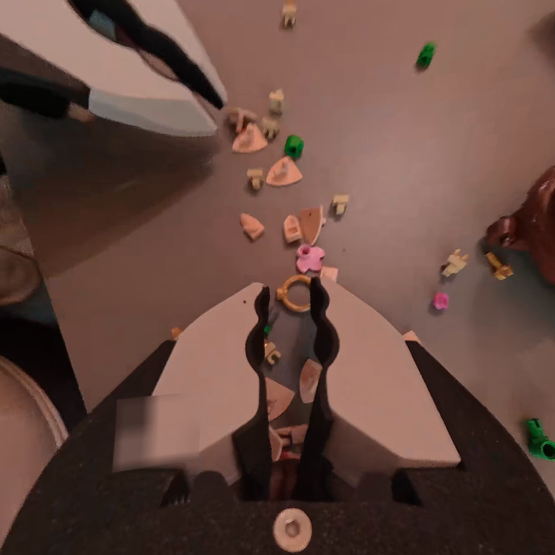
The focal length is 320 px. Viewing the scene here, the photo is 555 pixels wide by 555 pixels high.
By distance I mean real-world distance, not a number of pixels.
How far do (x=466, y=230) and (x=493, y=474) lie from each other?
13.4 centimetres

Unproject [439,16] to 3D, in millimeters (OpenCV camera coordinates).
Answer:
(101, -158, 210)

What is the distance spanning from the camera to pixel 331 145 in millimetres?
186

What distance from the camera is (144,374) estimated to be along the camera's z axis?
8.1cm

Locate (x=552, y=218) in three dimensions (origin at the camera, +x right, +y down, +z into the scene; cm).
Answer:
(11.7, -2.4, 13.2)

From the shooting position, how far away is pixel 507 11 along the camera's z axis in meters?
0.207

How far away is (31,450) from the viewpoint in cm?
18.0

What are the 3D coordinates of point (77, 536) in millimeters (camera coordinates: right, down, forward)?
(-33, 43, 49)

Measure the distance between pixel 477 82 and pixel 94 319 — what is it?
0.249m

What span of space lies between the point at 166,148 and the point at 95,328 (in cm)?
10.8

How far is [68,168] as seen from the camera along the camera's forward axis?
197 millimetres

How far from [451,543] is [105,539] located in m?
0.052

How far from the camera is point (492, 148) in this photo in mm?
175

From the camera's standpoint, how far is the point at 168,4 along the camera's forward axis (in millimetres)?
155

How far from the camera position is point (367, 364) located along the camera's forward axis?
3.22 inches

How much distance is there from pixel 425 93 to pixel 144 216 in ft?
0.571

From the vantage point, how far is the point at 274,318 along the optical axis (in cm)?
15.4
